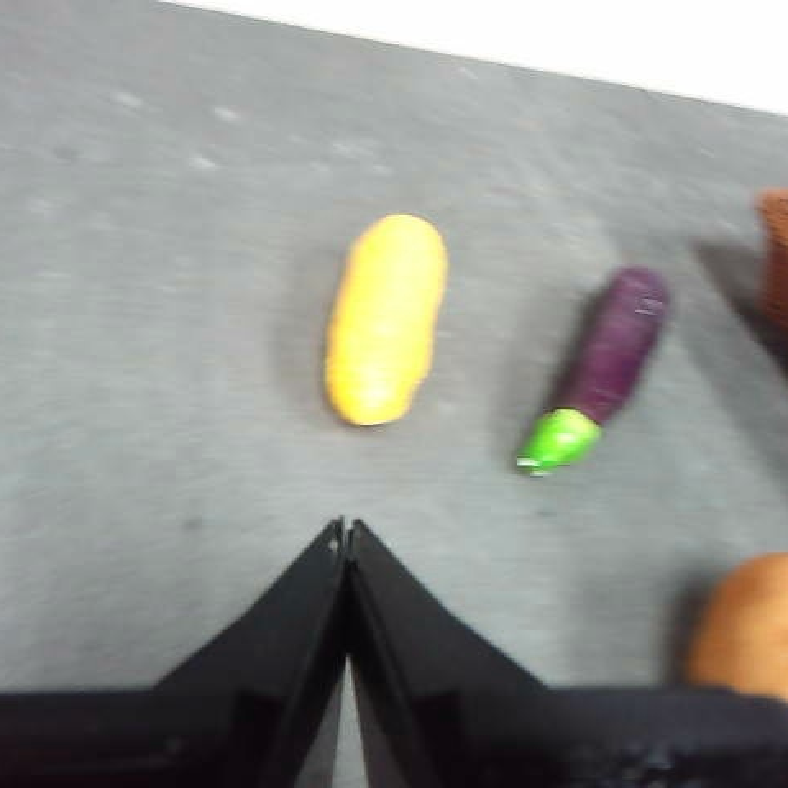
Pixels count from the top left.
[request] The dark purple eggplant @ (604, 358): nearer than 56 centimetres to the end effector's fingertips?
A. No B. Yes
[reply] B
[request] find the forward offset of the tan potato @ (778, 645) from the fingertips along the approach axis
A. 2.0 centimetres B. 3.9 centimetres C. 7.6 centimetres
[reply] C
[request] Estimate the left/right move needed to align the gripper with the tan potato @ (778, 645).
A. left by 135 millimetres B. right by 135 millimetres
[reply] B
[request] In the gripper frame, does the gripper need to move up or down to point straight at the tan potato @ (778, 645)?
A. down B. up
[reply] A
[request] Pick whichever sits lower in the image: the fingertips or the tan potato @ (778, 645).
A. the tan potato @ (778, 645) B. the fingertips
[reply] A
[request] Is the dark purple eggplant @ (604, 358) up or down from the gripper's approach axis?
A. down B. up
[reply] A
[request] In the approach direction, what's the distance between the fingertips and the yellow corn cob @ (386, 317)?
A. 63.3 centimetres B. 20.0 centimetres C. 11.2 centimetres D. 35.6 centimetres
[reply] B
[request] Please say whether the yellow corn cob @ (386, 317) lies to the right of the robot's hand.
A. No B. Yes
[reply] B
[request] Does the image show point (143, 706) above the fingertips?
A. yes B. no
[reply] B
